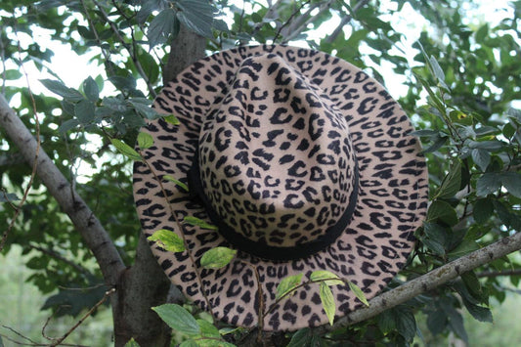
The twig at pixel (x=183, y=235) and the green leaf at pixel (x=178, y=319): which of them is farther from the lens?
the twig
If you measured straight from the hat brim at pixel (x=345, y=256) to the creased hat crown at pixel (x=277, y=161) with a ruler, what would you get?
approximately 17.1 cm
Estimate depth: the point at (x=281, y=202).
approximately 108.5 cm
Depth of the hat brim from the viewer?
approximately 118.9 cm
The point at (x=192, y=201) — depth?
approximately 121.7 cm
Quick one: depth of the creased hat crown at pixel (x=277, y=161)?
approximately 112.4 cm
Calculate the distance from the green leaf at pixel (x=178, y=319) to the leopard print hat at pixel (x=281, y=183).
approximately 24.0 cm
